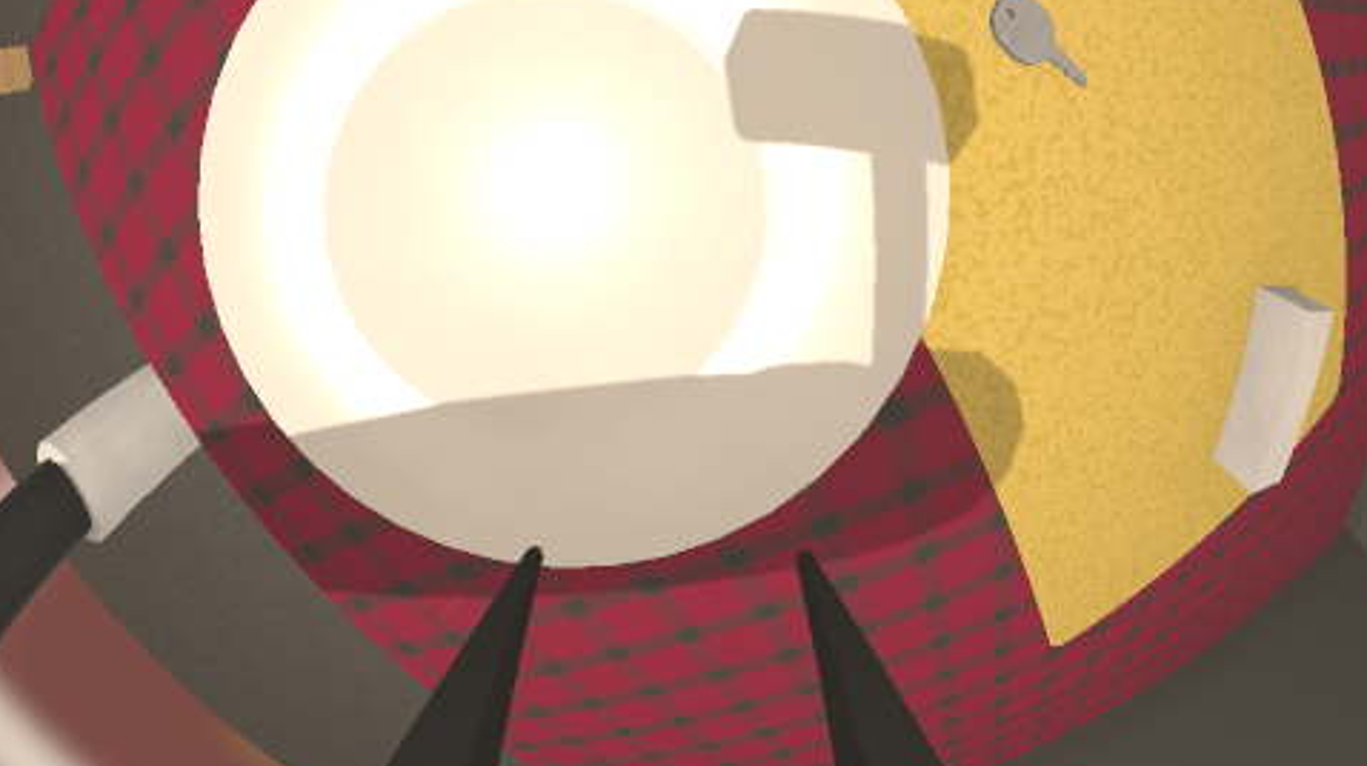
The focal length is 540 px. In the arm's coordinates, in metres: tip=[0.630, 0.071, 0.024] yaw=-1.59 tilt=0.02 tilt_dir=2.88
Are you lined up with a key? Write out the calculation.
Key: at (1030, 35)
Going straight down, the gripper lands at: (671, 462)
Offset right in the image ≈ 0.118 m
Offset up in the image ≈ 0.163 m
Image right, in the arm's axes = (cos(yaw), sin(yaw)) = (cos(-1.59), sin(-1.59)) = (-0.019, -1.000)
Image up, in the arm's axes = (-sin(yaw), cos(yaw)) = (1.000, -0.019)
Move = offset right × image right + offset up × image up = 0.118 × (-0.019, -1.000) + 0.163 × (1.000, -0.019) = (0.161, -0.121) m
Target = tip + move = (0.630, 0.071) + (0.161, -0.121) = (0.791, -0.050) m
Distance to move = √(0.161² + (-0.121)²) = 0.201 m
Lined up (within 0.02 m)? 0.201 ≥ 0.02, so no
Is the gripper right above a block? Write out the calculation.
Block: at (1265, 387)
Going straight down, the gripper lands at: (671, 462)
Offset right in the image ≈ 0.313 m
Offset up in the image ≈ 0.049 m
Image right, in the arm's axes = (cos(yaw), sin(yaw)) = (cos(-1.59), sin(-1.59)) = (-0.019, -1.000)
Image up, in the arm's axes = (-sin(yaw), cos(yaw)) = (1.000, -0.019)
Move = offset right × image right + offset up × image up = 0.313 × (-0.019, -1.000) + 0.049 × (1.000, -0.019) = (0.043, -0.314) m
Target = tip + move = (0.630, 0.071) + (0.043, -0.314) = (0.673, -0.243) m
Distance to move = √(0.043² + (-0.314)²) = 0.317 m
Lined up (within 0.02 m)? 0.317 ≥ 0.02, so no
